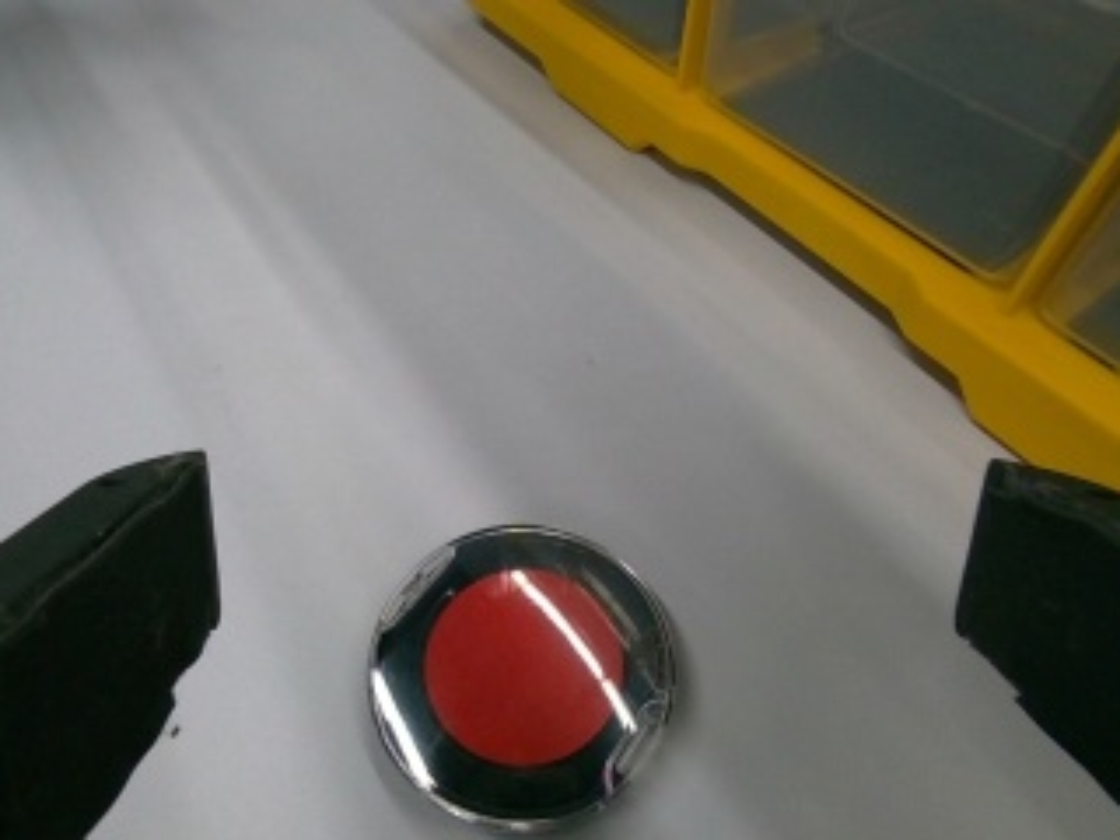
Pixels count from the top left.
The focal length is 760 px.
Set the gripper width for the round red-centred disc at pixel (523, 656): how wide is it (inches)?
1.6 in.
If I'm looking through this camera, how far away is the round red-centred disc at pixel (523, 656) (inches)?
6.3 in.
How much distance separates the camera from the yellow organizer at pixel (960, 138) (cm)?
18.0 cm.
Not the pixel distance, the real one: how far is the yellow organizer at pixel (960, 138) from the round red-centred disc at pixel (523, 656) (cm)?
15.8 cm.
